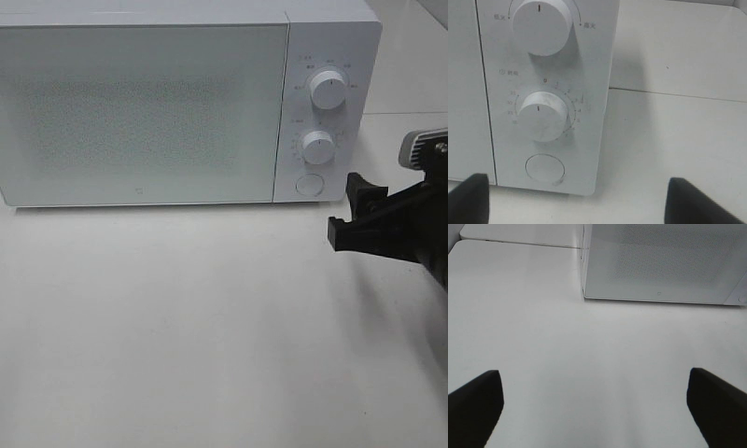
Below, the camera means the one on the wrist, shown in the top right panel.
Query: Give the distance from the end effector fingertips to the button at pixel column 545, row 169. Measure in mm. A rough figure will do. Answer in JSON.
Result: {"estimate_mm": 178}
